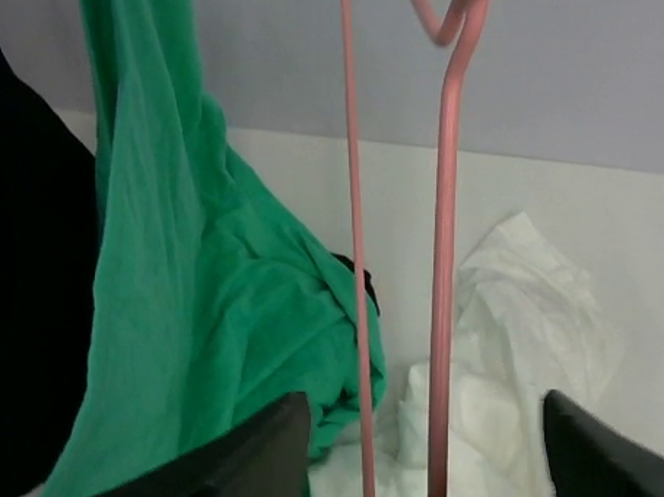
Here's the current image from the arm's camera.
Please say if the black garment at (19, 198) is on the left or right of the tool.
Left.
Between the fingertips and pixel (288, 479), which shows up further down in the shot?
Pixel (288, 479).
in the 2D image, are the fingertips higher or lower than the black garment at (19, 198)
Lower.
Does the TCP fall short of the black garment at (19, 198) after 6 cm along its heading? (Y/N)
Y.
